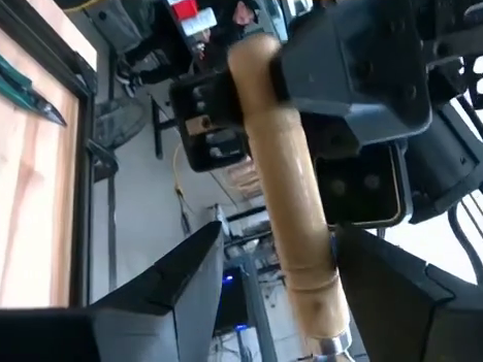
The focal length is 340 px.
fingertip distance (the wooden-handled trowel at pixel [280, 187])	1 in.
